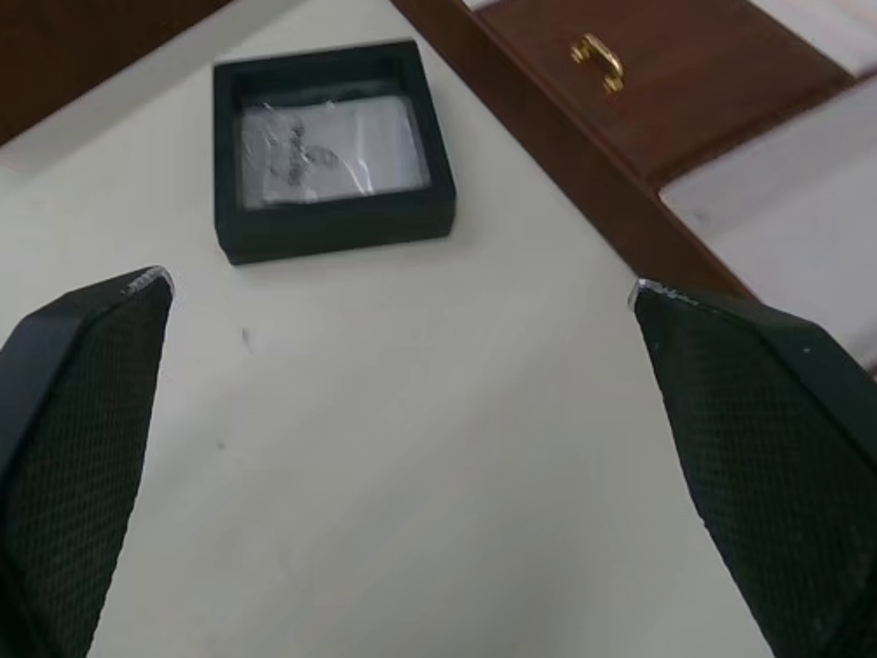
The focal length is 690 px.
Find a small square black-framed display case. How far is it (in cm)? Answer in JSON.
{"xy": [267, 98], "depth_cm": 22.1}
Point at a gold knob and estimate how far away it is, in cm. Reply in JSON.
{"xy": [591, 46], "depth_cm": 19.5}
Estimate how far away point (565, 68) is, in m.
0.20
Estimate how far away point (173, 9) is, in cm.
24.3
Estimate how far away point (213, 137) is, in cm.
20.3
